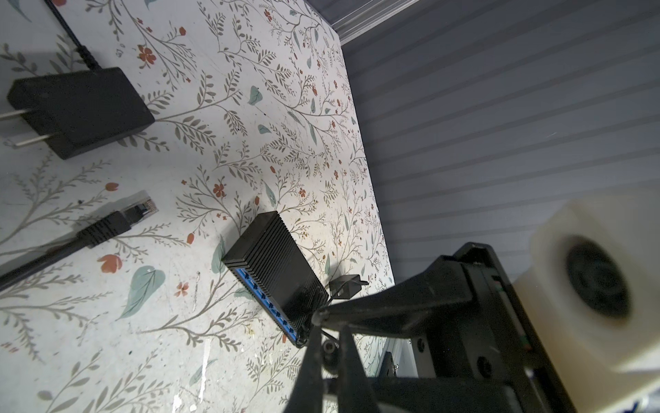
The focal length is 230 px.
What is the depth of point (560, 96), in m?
0.477
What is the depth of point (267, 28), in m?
0.335
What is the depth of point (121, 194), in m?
0.158
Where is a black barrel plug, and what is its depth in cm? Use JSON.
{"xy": [329, 348], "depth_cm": 8.8}
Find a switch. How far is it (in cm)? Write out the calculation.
Position in the image: (275, 264)
Opposite edges: (258, 299), (305, 259)
Size in the image = sqrt((305 - 258)**2 + (299 - 259)**2) = 62 px
Actual size ~ 6.7 cm
Distance from the camera = focal length * actual size / size in the image = 230 * 6.7 / 62 = 24.9 cm
